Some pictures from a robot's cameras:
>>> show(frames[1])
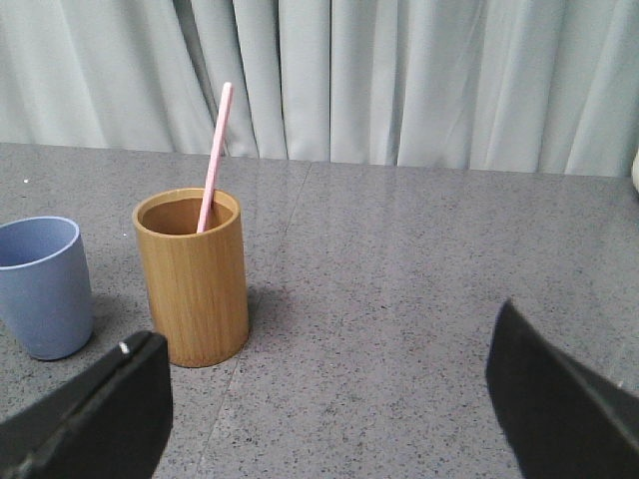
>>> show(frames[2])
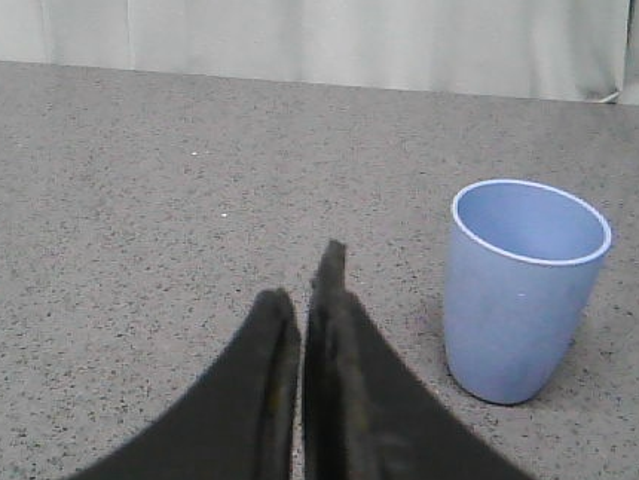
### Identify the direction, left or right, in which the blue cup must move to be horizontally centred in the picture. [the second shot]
left

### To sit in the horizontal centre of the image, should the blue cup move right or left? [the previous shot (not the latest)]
right

